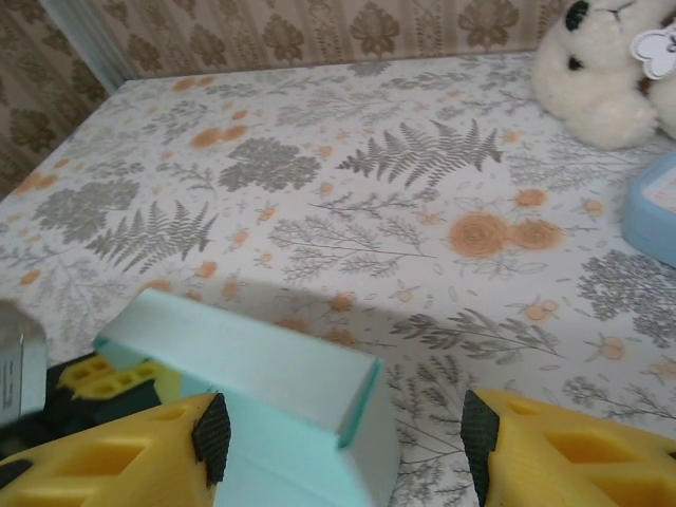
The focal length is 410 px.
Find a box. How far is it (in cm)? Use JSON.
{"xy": [308, 391], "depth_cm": 16.7}
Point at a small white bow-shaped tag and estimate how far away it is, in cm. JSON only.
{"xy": [653, 47], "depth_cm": 28.2}
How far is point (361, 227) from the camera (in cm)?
36.3
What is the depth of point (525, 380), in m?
0.251
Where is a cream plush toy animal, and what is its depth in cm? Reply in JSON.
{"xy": [587, 74], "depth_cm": 32.2}
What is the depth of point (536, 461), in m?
0.062
